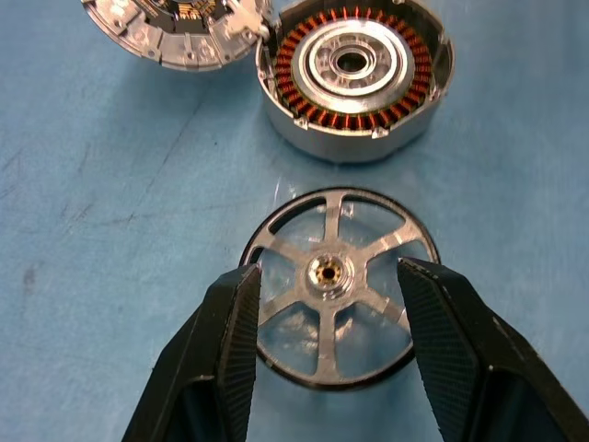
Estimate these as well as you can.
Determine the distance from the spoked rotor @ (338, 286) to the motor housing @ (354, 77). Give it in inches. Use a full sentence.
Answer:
The 3D distance between the spoked rotor @ (338, 286) and the motor housing @ (354, 77) comes to 3.9 in.
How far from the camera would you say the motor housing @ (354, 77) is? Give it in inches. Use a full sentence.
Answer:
The motor housing @ (354, 77) sits 6.7 in from the camera.
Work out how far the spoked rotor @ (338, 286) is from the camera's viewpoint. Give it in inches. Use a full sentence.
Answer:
The depth of the spoked rotor @ (338, 286) is 5.4 in.
